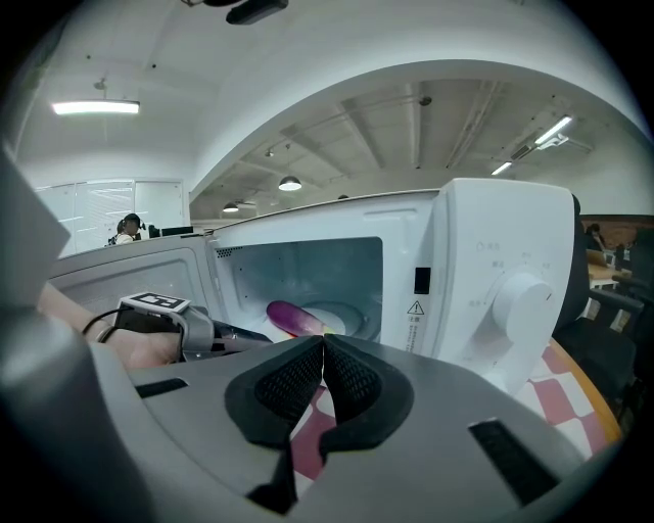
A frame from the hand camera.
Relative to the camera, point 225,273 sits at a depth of 0.27 meters.
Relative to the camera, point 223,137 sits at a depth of 1.61 meters.
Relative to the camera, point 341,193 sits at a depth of 5.58 meters.
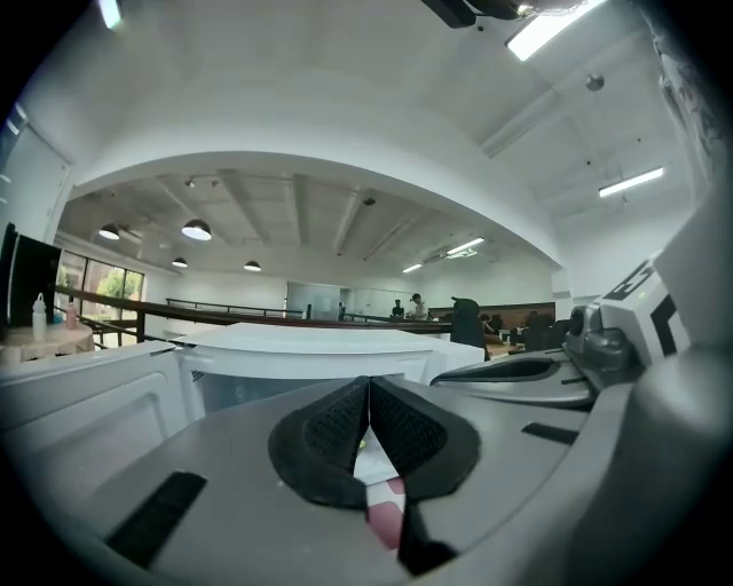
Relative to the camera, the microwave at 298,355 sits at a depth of 0.19 meters.
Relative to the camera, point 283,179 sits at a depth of 2.83 meters.
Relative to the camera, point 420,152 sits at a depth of 1.50 meters.
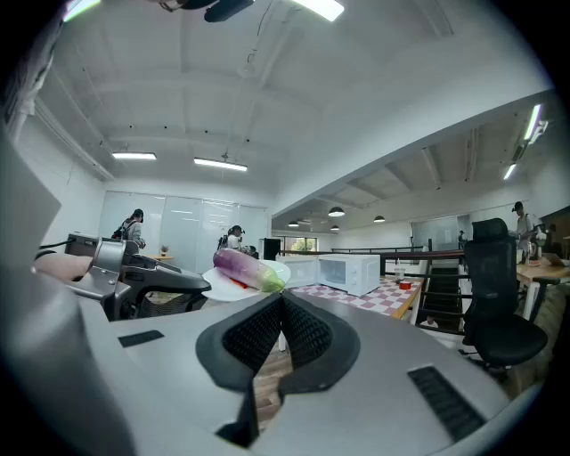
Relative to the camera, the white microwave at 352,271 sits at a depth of 0.79 meters.
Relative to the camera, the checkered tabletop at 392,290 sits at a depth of 0.70 meters.
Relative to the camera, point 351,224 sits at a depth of 6.33 meters.
